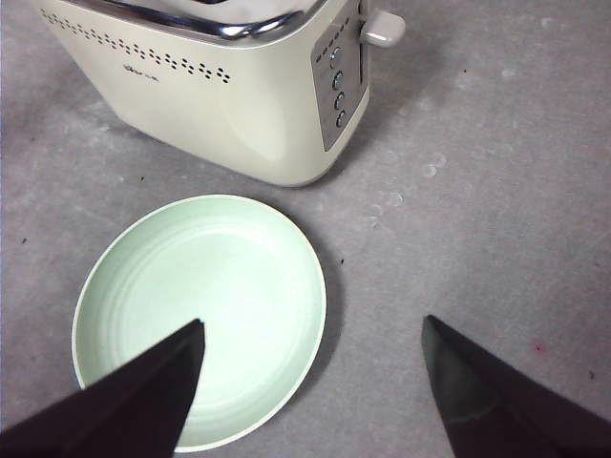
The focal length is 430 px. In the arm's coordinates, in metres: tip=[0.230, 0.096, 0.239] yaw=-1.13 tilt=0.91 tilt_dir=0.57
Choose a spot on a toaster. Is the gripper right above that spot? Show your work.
Toaster: pixel (253, 86)
Spot straight below the gripper: (360, 423)
Gap right in the picture ≈ -0.050 m
Gap up in the picture ≈ 0.178 m
Picture right, in the arm's axes = (cos(yaw), sin(yaw)) = (cos(-1.13), sin(-1.13)) = (0.427, -0.904)
Picture up, in the arm's axes = (-sin(yaw), cos(yaw)) = (0.904, 0.427)
Move = gap right * picture right + gap up * picture up = -0.050 * (0.427, -0.904) + 0.178 * (0.904, 0.427) = (0.140, 0.121) m
New position = tip + move = (0.230, 0.096) + (0.140, 0.121) = (0.370, 0.217) m
Distance to move = sqrt(0.140^2 + 0.121^2) = 0.185 m
Lined up (within 0.02 m)? 0.185 >= 0.02, so no
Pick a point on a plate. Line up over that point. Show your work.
Plate: pixel (223, 261)
Spot straight below the gripper: (360, 423)
Gap right in the picture ≈ -0.111 m
Gap up in the picture ≈ 0.126 m
Picture right, in the arm's axes = (cos(yaw), sin(yaw)) = (cos(-1.13), sin(-1.13)) = (0.427, -0.904)
Picture up, in the arm's axes = (-sin(yaw), cos(yaw)) = (0.904, 0.427)
Move = gap right * picture right + gap up * picture up = -0.111 * (0.427, -0.904) + 0.126 * (0.904, 0.427) = (0.067, 0.154) m
New position = tip + move = (0.230, 0.096) + (0.067, 0.154) = (0.297, 0.250) m
Distance to move = sqrt(0.067^2 + 0.154^2) = 0.168 m
Already lined up (within 0.02 m)? 0.168 >= 0.02, so no
